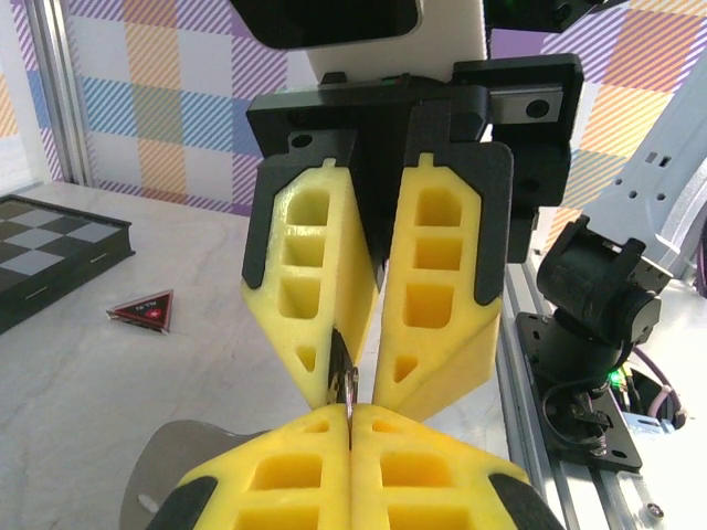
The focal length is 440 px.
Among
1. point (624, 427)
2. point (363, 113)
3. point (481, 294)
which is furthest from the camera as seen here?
point (624, 427)

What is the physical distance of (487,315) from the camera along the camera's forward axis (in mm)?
93

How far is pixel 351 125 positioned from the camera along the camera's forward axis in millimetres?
127

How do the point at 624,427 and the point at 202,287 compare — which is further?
the point at 202,287

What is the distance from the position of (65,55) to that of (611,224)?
80.8 cm

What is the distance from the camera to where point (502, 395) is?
0.396m

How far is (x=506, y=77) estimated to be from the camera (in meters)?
0.120

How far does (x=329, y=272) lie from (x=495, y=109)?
0.226 ft

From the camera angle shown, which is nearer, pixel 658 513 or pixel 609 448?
pixel 658 513

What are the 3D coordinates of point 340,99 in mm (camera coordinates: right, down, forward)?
(-2, -48, 125)

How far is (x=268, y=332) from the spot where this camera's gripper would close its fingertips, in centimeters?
3.0

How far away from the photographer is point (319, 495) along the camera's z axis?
60mm

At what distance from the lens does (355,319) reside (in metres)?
0.121

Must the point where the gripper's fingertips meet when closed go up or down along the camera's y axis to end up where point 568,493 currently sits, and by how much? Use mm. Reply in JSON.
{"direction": "down", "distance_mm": 129}

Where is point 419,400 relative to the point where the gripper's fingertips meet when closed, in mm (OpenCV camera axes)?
(15, -6, 2)

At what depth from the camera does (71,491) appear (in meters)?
0.271

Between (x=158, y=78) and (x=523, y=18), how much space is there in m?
0.663

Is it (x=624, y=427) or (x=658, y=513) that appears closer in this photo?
(x=658, y=513)

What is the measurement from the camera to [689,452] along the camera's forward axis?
35.8 cm

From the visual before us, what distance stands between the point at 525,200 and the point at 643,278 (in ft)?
0.816

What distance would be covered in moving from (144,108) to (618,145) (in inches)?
29.05

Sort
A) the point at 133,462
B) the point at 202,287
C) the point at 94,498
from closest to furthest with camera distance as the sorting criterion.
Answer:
1. the point at 94,498
2. the point at 133,462
3. the point at 202,287

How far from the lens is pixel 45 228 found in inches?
19.16

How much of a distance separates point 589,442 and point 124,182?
805mm

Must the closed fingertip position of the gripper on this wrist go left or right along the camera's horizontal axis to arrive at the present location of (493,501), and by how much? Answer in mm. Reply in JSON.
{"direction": "right", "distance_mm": 19}

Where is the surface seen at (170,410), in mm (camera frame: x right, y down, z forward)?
(-138, 112, 336)

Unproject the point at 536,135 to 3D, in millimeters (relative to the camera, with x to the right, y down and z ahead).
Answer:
(57, -40, 130)
